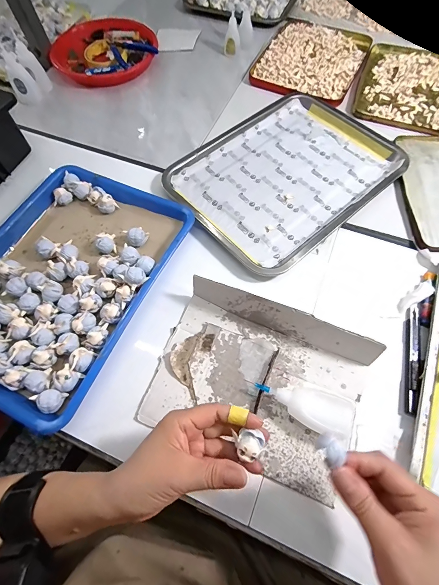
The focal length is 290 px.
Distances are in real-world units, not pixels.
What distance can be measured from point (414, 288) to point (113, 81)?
664mm

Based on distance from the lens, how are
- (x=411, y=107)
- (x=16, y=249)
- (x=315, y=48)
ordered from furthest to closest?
(x=315, y=48) > (x=411, y=107) > (x=16, y=249)

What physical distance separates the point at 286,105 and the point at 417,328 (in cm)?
44.2

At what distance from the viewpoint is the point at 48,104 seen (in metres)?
0.607

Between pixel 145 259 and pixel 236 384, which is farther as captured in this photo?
pixel 145 259

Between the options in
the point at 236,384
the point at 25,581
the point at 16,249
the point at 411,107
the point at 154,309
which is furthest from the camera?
the point at 411,107

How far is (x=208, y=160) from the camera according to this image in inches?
19.35

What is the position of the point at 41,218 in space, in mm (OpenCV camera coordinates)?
(-277, -114, 456)

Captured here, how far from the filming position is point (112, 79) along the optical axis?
1.927 feet

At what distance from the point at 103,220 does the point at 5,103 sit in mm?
233

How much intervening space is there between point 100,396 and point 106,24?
2.620 ft

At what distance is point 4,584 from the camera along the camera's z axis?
0.695 ft

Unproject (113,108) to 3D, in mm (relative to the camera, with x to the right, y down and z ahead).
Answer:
(-203, -353, 564)

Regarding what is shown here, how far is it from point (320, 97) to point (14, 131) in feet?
1.797

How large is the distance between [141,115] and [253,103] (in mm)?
217

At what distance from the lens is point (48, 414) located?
1.059ft

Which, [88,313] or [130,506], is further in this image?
[88,313]

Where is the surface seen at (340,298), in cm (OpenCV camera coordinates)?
(16.4, 0.8, 39.7)

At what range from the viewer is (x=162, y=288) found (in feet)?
1.288

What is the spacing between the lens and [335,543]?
0.939ft

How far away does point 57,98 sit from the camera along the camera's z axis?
609mm

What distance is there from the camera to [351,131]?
20.28 inches

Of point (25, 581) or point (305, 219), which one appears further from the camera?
point (305, 219)
